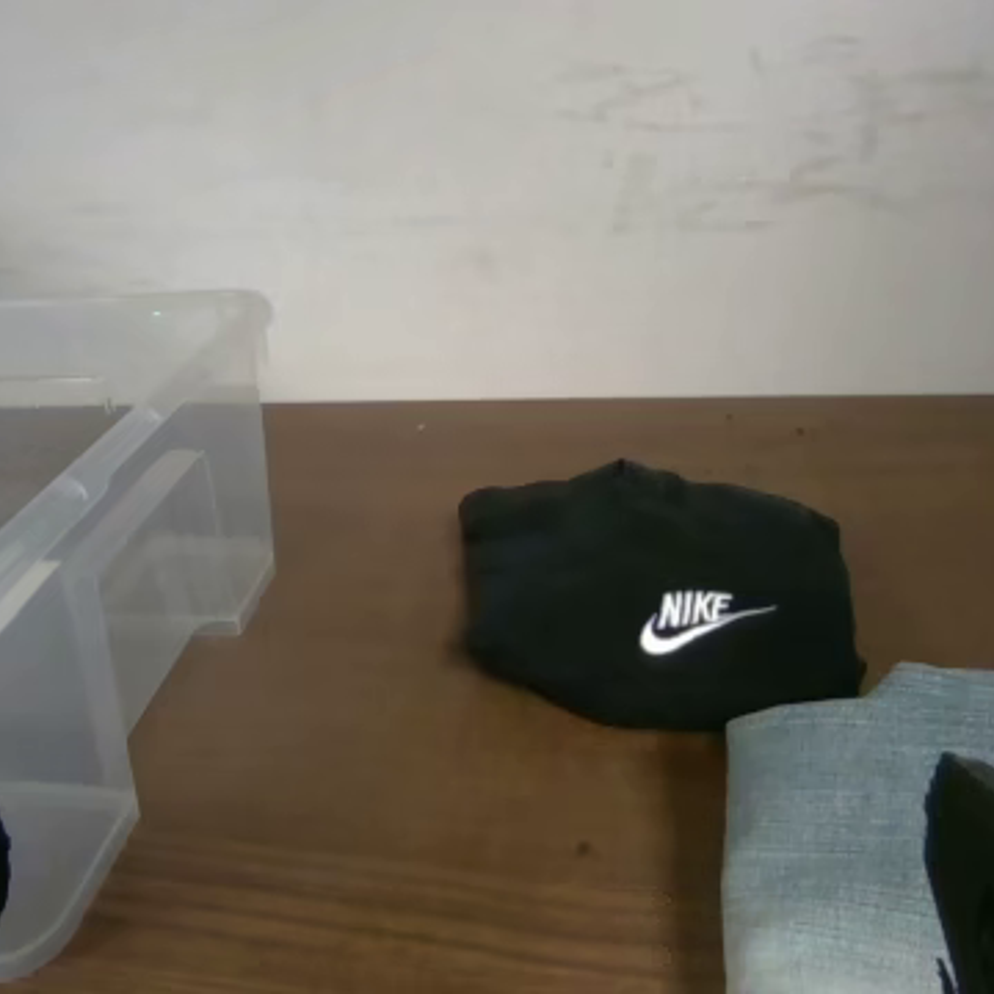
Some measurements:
For alignment with the black Nike cap at (658, 597), the direction of travel is right.
The gripper's remaining advance to be level with the black Nike cap at (658, 597) is 0.236 meters.
